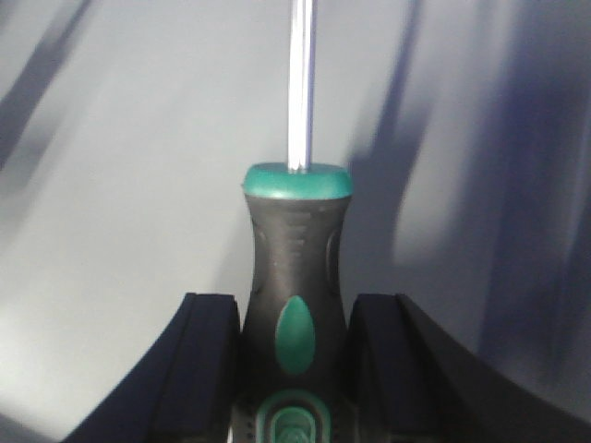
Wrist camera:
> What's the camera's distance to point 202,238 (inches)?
6.9 in.
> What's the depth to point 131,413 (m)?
0.073 m.
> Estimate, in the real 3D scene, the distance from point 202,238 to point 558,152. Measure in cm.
13.0 cm.
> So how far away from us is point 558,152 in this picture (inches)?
6.1 in.
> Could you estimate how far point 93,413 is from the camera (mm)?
71 mm.
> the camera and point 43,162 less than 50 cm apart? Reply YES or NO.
YES.
